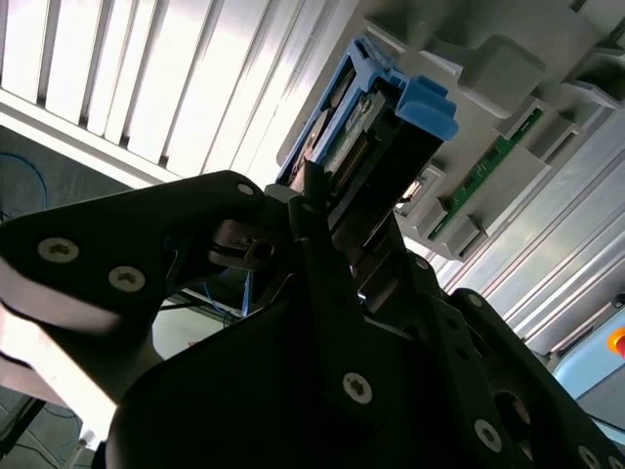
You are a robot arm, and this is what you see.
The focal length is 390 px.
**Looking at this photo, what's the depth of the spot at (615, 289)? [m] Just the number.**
0.396

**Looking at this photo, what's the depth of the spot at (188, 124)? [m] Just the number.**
0.349

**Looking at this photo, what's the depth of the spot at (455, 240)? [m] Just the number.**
0.360

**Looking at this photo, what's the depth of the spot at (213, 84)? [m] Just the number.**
0.329

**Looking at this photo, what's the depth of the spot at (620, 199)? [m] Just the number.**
0.348

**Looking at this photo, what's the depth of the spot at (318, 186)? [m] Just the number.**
0.136

